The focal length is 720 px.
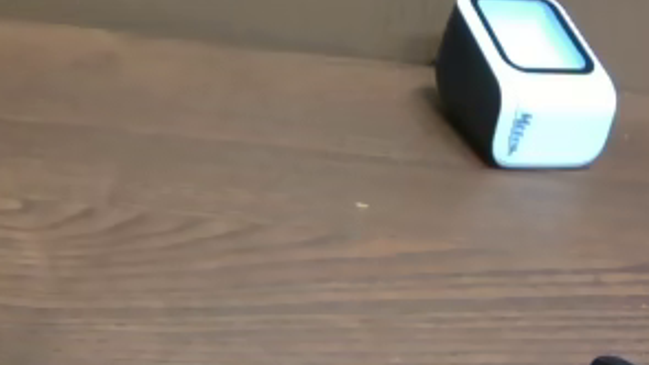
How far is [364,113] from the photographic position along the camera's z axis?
55.1cm

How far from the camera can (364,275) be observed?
0.393 meters

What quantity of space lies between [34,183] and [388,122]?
0.268 m

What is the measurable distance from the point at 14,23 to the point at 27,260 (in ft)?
1.000

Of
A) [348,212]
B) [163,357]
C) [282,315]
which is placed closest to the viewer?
[163,357]

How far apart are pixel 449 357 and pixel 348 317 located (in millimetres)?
50

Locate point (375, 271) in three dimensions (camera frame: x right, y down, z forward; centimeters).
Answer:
(2.5, 4.7, 39.8)

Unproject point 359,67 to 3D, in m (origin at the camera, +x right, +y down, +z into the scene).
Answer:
(0.028, -0.099, 0.621)

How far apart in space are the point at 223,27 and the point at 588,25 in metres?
0.314

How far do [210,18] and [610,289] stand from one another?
371 millimetres

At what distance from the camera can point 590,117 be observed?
0.518m

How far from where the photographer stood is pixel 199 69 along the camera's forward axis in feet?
1.827

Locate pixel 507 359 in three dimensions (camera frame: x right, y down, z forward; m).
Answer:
(0.084, 0.084, 0.367)

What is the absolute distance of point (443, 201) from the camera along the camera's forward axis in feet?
1.555

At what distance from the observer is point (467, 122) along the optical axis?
21.52 inches

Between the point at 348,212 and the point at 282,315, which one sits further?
the point at 348,212

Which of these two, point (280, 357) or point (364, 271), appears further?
point (364, 271)

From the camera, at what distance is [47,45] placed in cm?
54.0

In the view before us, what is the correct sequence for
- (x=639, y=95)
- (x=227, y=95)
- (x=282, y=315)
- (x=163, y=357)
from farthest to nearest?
(x=639, y=95) > (x=227, y=95) > (x=282, y=315) > (x=163, y=357)

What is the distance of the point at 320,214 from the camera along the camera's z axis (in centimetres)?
43.2

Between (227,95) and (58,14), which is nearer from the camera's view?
(227,95)

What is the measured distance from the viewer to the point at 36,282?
330 mm

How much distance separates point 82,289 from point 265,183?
14.6 cm
